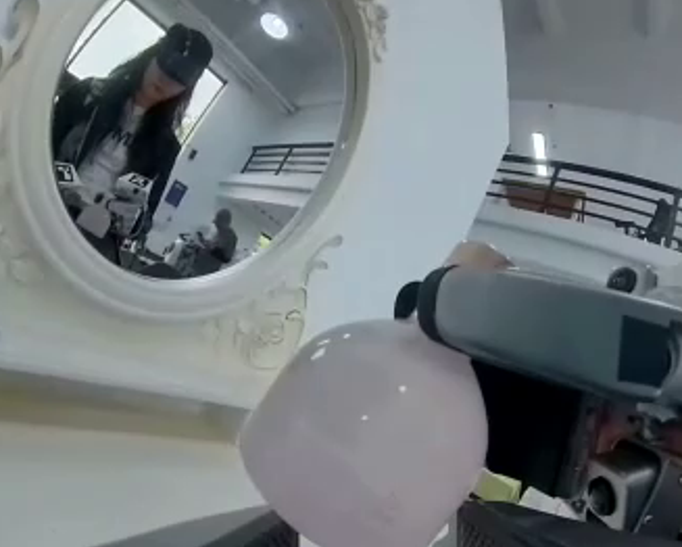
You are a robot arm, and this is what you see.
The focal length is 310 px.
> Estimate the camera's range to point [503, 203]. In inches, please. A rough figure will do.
129
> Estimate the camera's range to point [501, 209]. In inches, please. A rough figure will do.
118
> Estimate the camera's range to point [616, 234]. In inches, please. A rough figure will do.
88
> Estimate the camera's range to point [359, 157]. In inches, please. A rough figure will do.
24
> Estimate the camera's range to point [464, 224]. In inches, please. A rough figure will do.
43
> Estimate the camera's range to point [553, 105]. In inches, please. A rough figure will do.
145
